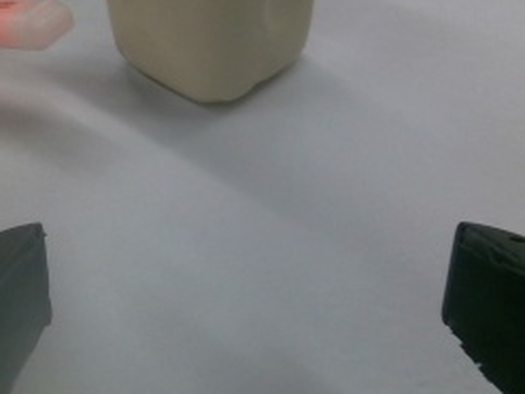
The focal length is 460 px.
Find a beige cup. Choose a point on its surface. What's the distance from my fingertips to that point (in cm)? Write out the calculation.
Where the fingertips would meet: pixel (241, 239), depth: about 11.2 cm
Beige cup: pixel (211, 15), depth: about 17.9 cm
Ahead = object depth - fingertip depth = 17.9 - 11.2 = 6.7 cm
Right of the fingertips: about -0.6 cm
Down from the fingertips: about -8.3 cm
Total distance = sqrt(ahead^2 + right^2 + down^2) = sqrt(6.7^2 + (-0.6)^2 + (-8.3)^2) = 10.7 cm
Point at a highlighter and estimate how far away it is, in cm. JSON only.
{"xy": [22, 24], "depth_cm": 17.7}
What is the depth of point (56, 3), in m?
0.184
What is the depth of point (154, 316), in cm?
15.2
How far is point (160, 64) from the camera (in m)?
0.214
